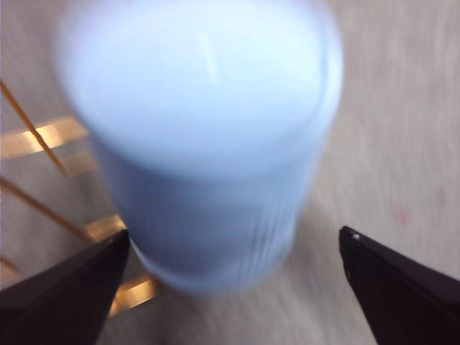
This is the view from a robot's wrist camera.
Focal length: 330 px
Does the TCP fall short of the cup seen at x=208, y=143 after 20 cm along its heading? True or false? false
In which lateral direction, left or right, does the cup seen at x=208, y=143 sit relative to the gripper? left
